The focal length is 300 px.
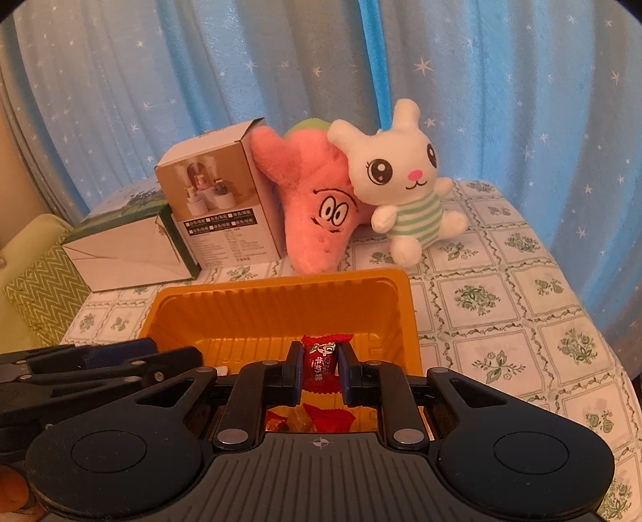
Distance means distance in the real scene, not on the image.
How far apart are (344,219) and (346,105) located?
22.8 centimetres

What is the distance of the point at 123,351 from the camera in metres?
0.168

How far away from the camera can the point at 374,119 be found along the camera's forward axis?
1.542ft

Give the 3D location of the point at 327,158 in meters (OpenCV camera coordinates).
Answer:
(0.009, -0.148, 0.353)

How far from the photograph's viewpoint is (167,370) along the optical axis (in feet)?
0.461

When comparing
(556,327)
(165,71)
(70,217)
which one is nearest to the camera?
(556,327)

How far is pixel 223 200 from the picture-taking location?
36.7 centimetres

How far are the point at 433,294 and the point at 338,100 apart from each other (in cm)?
35.4

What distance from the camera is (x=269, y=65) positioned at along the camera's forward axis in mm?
485

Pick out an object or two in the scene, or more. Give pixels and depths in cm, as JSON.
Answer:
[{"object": "red candy", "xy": [319, 358], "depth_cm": 12.6}, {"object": "orange tray", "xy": [277, 309], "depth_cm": 29.9}]

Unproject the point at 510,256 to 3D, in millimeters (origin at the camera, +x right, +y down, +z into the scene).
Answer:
(251, -28, 339)

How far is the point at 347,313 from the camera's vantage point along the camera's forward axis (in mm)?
289

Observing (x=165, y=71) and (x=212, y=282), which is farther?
(x=165, y=71)

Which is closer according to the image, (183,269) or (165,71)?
(183,269)

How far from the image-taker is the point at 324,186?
14.30 inches

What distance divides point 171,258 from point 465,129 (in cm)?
53.0

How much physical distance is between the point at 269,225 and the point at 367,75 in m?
0.304

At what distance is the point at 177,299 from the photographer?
30.9 centimetres
